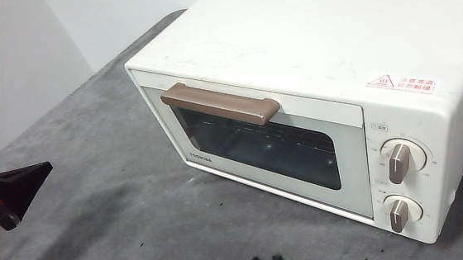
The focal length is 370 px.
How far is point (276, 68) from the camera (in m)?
0.347
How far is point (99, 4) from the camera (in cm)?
121.6
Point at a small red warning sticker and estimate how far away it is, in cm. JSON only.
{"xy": [403, 83], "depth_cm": 28.6}
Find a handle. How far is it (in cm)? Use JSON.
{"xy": [254, 111], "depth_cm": 33.6}
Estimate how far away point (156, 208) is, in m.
0.559
